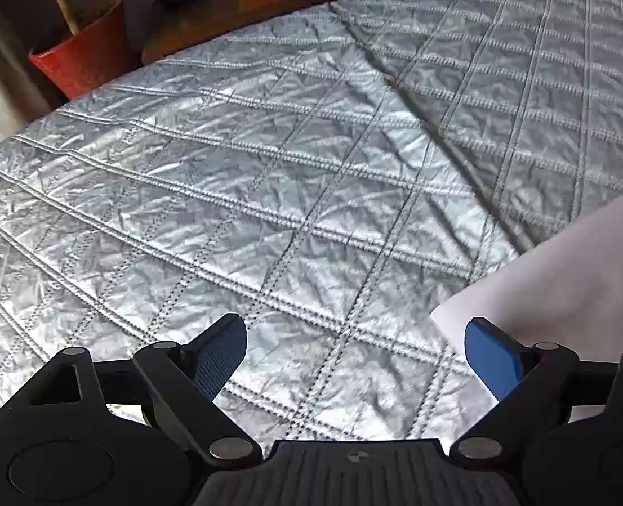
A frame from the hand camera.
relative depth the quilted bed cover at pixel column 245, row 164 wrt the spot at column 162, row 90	-93 millimeters.
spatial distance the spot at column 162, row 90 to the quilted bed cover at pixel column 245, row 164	173 millimeters.
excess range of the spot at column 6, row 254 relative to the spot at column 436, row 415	128 millimeters.
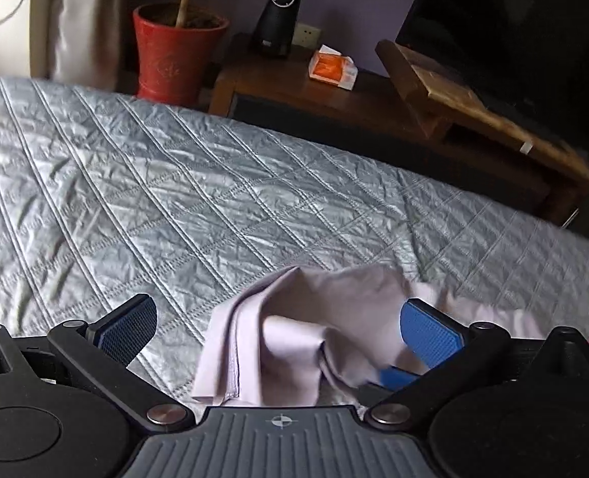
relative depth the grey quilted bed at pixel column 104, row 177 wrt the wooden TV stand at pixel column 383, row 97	-737 millimeters.
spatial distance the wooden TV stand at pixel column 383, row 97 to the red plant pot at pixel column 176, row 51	643 millimeters.
